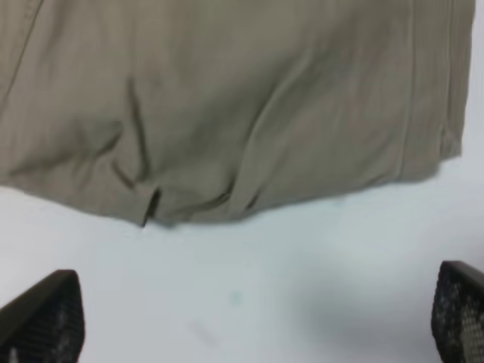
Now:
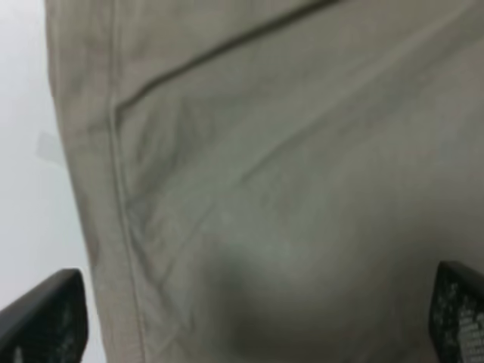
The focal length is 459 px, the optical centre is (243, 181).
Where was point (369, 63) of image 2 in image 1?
out of view
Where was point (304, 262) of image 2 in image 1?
[202, 127]
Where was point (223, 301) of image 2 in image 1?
[123, 155]
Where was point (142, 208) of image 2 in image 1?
[47, 54]
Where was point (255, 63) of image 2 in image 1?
out of view
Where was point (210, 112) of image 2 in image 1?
out of view
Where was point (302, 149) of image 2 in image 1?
[199, 11]
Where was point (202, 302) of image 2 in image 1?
[104, 154]
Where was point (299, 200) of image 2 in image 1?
[197, 64]
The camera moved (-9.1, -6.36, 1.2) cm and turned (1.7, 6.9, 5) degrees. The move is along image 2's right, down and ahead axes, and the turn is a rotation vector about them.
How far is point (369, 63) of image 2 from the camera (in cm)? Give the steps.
In image 1: out of view, so can't triangulate
Depth: about 22.7 cm
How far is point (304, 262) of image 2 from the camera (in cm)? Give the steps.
In image 1: (202, 127)
Lens distortion: small
With the camera's turn undone = (202, 127) rotated by (-1.7, -6.9, -5) degrees = (142, 146)
Disparity in x = 142 - 304 = -162 px
Pixels from centre = 142 - 243 = -101 px
Depth = (focal length * move right - pixels from centre * move ahead) / disparity = (459 * (-9.1) - (-101) * 1.2) / (-162) = (-4176.9 - (-121.2)) / (-162) = -4055.7 / (-162) = 25.0 cm
